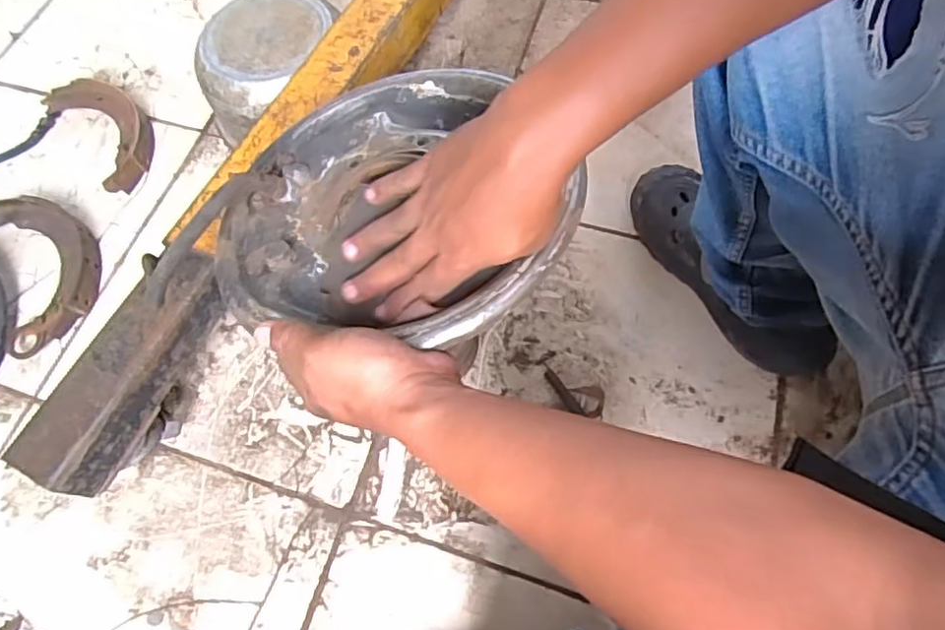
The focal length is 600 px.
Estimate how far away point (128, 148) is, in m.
0.84
